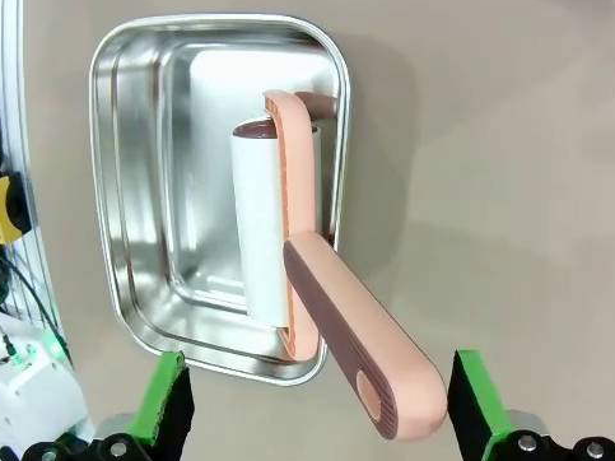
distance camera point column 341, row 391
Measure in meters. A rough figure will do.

0.30 m

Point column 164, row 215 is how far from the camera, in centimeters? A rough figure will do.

28 cm

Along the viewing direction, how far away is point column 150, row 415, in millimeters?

110 mm

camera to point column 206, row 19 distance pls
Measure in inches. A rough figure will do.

7 in

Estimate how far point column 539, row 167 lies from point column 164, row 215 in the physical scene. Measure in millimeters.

217 mm

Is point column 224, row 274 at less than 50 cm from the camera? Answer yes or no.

yes

